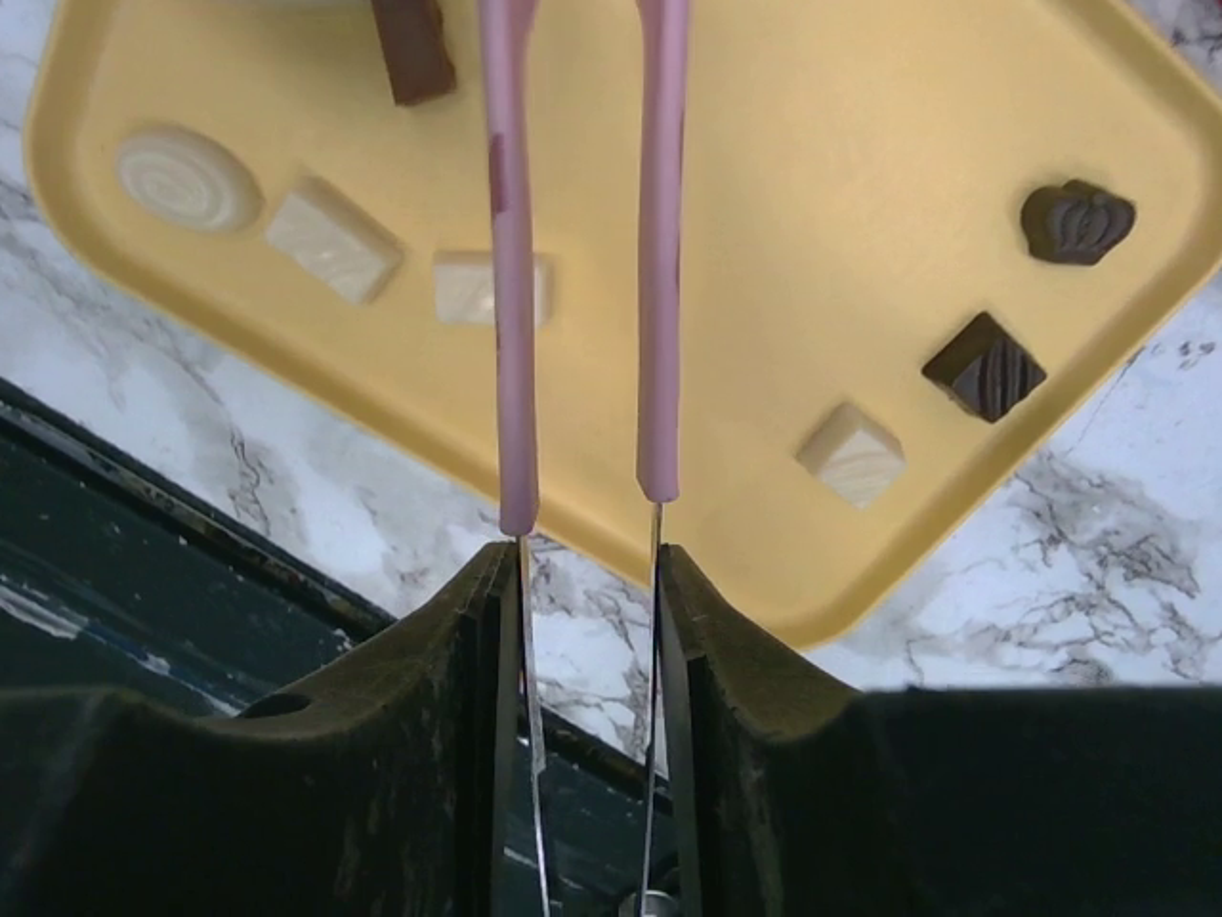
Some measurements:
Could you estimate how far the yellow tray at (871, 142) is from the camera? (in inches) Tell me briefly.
8.5 inches or so.
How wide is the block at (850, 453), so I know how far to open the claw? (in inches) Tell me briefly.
Something like 1.2 inches.
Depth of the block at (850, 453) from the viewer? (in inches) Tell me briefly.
9.7 inches from the camera.
